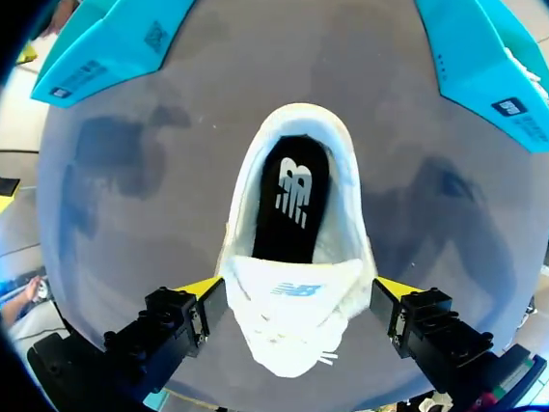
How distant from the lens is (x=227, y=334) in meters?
0.242

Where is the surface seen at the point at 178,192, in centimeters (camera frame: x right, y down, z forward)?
(-11.8, -1.6, 22.8)

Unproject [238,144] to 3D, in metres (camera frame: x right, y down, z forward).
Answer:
(-0.040, -0.068, 0.216)

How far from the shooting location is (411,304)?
61 millimetres

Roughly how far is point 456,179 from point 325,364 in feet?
1.099

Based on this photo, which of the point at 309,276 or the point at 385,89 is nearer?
the point at 309,276

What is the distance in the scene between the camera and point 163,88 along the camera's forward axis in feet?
0.713

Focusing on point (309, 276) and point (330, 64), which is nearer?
point (309, 276)

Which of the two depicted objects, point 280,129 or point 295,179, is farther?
point 295,179

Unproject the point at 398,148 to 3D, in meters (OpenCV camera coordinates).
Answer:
(0.143, -0.069, 0.199)

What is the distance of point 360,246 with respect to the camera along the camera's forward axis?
4.82 inches

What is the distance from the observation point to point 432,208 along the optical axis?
0.202 m

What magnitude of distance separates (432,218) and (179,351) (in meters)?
0.283

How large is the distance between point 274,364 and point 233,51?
374mm

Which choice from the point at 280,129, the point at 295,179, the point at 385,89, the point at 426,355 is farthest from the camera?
the point at 385,89

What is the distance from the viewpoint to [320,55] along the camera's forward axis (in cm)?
19.6

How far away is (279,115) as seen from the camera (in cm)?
10.1

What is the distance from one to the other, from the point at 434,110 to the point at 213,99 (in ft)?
0.944

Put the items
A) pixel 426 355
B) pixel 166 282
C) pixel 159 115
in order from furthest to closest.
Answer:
pixel 166 282 > pixel 159 115 > pixel 426 355

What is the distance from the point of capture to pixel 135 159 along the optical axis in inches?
9.06

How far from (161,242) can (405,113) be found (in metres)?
0.352

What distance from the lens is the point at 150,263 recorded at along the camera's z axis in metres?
0.242

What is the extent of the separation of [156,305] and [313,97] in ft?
0.757
